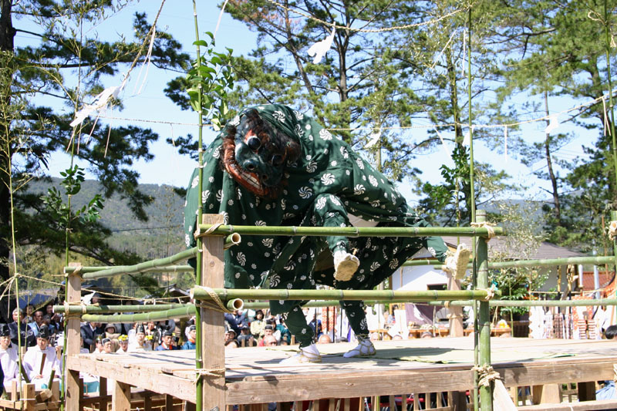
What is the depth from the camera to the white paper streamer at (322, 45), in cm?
393.6
